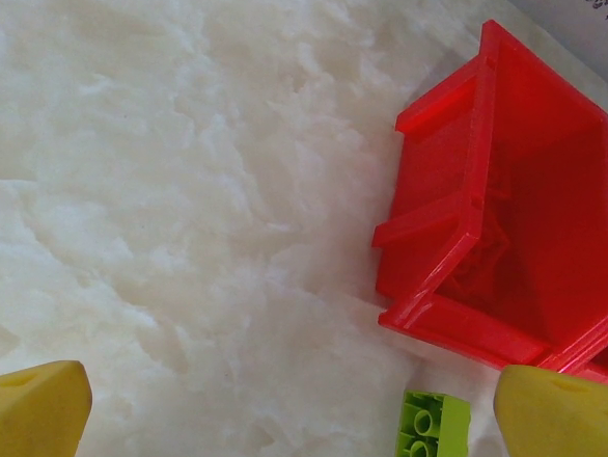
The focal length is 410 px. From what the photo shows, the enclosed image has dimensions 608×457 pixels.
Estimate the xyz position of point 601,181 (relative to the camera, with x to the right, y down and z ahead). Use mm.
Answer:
(184, -29, 258)

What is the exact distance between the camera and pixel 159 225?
0.651ft

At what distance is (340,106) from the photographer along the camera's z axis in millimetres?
276

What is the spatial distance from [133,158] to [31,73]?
60 mm

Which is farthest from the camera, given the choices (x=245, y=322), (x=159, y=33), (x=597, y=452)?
(x=159, y=33)

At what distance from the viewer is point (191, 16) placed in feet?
0.79

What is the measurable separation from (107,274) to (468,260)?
212mm

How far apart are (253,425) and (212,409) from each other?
23 mm

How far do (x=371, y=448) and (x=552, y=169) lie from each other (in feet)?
0.73

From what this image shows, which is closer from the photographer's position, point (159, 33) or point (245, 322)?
point (245, 322)

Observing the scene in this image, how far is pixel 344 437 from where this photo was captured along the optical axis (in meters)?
0.21

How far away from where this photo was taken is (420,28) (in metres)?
0.34

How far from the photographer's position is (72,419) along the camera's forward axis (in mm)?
85

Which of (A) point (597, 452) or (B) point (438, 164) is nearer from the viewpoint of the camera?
(A) point (597, 452)

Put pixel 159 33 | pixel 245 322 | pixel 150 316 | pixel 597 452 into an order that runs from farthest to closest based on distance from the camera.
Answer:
1. pixel 159 33
2. pixel 245 322
3. pixel 150 316
4. pixel 597 452

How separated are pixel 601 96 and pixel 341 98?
1.200 feet

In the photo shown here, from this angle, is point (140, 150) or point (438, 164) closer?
point (140, 150)

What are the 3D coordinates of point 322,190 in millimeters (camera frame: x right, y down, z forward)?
(11, -23, 251)

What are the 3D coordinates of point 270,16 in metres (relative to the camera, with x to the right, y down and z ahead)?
(-0.022, -0.139, 0.268)

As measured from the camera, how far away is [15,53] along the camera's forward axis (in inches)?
7.39

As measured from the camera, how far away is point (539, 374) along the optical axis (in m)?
0.08

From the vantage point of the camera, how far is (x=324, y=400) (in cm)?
21.5

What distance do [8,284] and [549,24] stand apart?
54.1 centimetres
